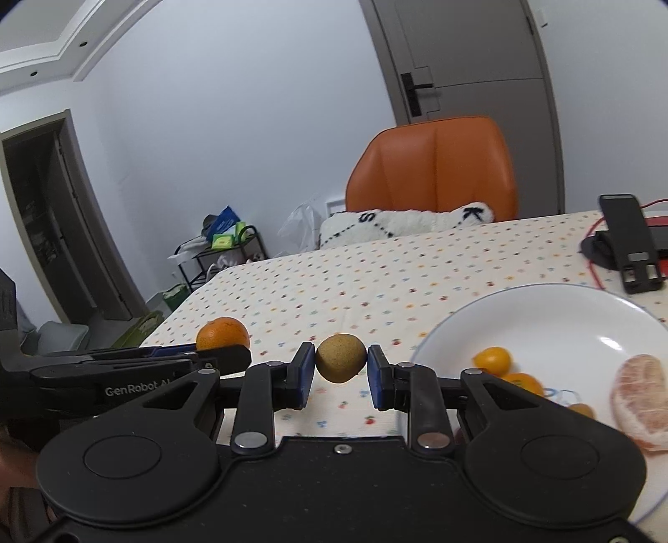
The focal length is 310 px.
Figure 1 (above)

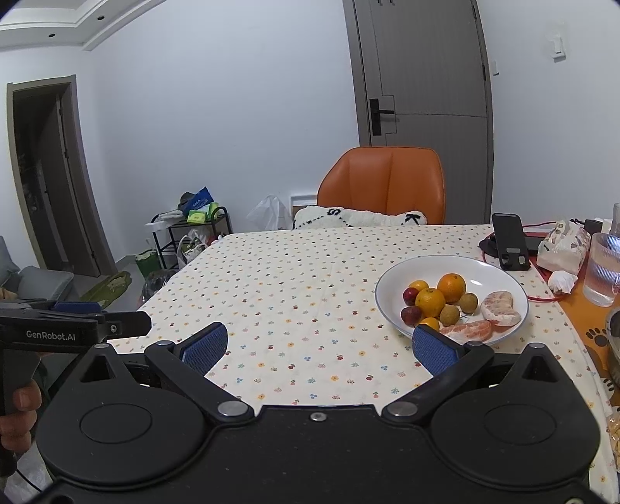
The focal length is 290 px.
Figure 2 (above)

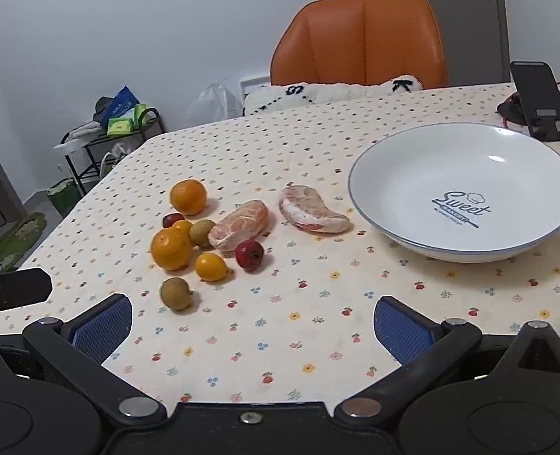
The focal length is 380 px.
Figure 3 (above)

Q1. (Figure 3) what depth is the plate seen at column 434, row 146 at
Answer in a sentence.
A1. I'd say 36.9 centimeters.

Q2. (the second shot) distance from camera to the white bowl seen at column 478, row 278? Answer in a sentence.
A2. It's roughly 38.8 centimeters from the lens.

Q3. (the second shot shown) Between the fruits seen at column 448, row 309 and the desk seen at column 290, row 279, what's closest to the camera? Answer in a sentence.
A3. It's the fruits.

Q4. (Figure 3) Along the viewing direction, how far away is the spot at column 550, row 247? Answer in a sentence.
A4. Its depth is about 24.9 centimeters.

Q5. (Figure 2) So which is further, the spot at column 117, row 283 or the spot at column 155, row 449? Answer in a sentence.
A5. The spot at column 117, row 283 is further away.

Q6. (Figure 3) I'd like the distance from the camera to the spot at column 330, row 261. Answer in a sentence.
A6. Its depth is about 30.7 centimeters.

